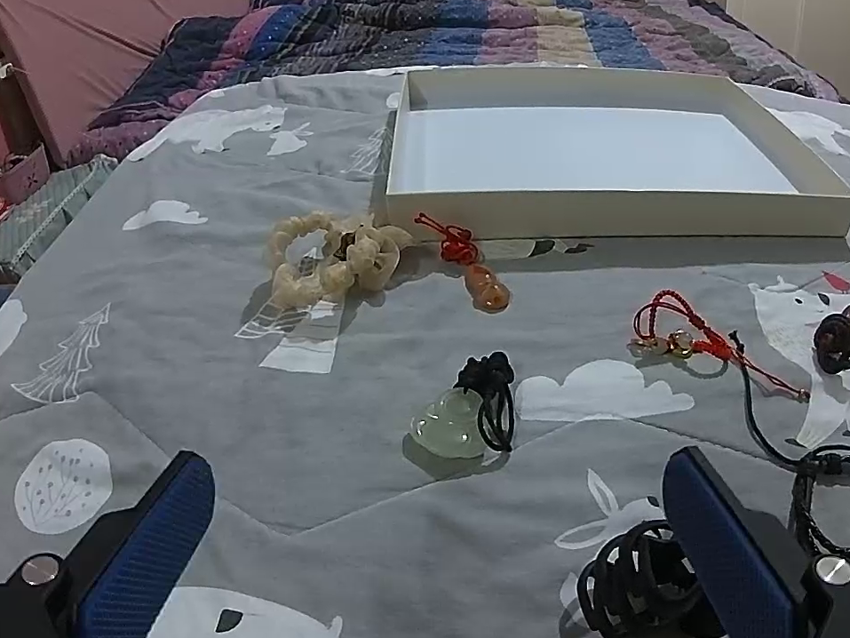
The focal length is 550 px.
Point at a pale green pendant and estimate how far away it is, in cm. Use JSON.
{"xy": [447, 427], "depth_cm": 22.3}
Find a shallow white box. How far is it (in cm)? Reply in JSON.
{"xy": [502, 151], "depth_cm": 41.8}
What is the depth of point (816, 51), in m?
1.987
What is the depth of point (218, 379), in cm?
25.5
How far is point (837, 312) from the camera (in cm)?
26.2
